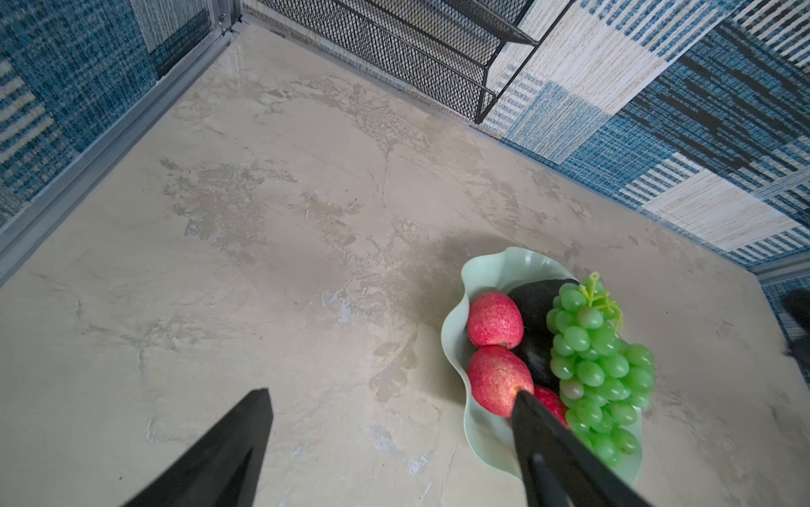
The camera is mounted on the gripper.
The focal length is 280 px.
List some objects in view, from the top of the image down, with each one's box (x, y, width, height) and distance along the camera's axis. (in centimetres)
- light green bowl: [441, 247, 201, 239], 27.8 cm
- green grape bunch: [546, 272, 109, 194], 24.5 cm
- red apple: [467, 292, 57, 57], 28.8 cm
- red apple: [467, 346, 67, 71], 26.9 cm

